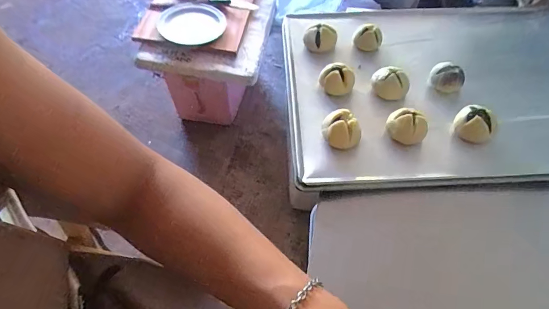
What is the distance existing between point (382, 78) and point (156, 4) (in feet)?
3.745

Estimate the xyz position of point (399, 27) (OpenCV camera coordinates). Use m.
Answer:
(0.196, -0.199, 0.573)

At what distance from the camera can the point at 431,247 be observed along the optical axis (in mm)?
431

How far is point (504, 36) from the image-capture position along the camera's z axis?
0.551 metres

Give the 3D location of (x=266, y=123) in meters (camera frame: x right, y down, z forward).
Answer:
(-0.037, -0.137, 1.623)

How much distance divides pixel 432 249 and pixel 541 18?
1.376 ft

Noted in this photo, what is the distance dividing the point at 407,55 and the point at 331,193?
0.901ft

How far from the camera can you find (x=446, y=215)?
1.349 ft

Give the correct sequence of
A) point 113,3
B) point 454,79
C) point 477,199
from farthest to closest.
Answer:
1. point 113,3
2. point 454,79
3. point 477,199

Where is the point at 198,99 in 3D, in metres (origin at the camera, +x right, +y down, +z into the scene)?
(-0.277, -0.200, 1.335)

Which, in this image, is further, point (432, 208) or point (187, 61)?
point (187, 61)

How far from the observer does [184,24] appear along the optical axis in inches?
49.73

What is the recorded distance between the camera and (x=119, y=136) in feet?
1.148

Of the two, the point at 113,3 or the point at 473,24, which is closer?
the point at 473,24

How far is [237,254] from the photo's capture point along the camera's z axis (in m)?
0.316

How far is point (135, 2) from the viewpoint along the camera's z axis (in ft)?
6.914

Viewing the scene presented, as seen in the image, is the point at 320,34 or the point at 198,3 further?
the point at 198,3

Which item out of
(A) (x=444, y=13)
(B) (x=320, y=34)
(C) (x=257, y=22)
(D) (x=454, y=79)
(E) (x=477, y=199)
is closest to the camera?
(E) (x=477, y=199)

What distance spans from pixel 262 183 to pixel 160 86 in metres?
0.725

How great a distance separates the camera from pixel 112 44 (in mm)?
1926

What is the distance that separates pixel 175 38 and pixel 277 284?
45.35 inches

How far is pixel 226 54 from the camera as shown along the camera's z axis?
4.000ft
